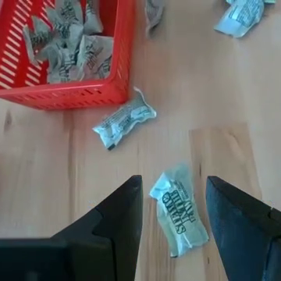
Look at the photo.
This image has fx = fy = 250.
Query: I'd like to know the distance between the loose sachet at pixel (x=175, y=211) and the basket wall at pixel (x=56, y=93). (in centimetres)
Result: Approximately 11.9 cm
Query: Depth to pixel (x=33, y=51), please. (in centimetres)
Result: Approximately 23.1 cm
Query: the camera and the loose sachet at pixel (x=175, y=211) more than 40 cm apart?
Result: No
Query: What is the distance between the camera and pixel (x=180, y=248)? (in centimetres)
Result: Approximately 16.4 cm
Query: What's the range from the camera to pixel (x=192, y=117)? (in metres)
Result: Approximately 0.196 m
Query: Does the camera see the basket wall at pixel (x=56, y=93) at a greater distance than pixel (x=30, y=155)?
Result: No
